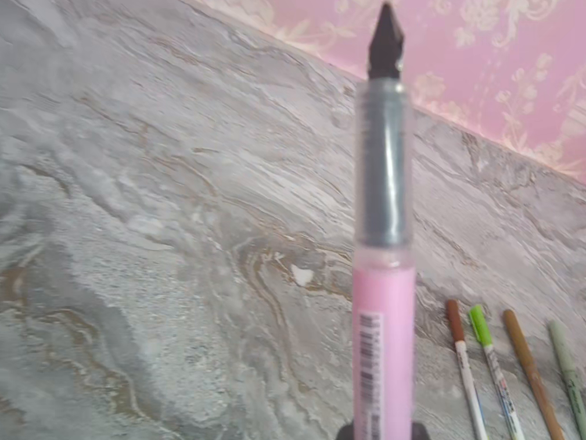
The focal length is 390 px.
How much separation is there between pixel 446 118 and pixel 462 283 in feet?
1.032

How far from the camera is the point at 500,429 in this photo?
1.094ft

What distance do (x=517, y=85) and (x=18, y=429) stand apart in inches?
26.08

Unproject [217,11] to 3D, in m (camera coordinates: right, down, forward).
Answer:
(-0.089, -0.248, 0.533)

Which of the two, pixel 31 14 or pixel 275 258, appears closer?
pixel 275 258

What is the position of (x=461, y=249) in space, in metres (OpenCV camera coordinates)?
(0.205, 0.034, 0.445)

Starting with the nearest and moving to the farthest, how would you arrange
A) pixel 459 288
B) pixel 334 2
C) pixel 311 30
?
pixel 459 288 < pixel 334 2 < pixel 311 30

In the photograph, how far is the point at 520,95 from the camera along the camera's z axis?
0.570 metres

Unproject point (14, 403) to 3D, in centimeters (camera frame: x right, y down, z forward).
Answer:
(-15.1, 9.7, 26.4)

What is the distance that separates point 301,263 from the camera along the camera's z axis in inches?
14.51

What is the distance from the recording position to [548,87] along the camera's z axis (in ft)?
1.813

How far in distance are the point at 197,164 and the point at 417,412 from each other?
11.31 inches

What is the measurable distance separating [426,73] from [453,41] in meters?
0.059

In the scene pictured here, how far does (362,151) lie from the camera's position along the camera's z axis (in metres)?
0.065

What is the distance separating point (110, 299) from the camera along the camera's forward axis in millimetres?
308

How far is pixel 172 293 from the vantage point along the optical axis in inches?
12.67

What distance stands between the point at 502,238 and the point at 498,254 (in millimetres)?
32

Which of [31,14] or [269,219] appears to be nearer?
[269,219]

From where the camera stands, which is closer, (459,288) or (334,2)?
(459,288)

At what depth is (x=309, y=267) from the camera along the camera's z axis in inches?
14.53

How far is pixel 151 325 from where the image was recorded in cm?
30.5

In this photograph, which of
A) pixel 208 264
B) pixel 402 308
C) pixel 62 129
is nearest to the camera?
pixel 402 308
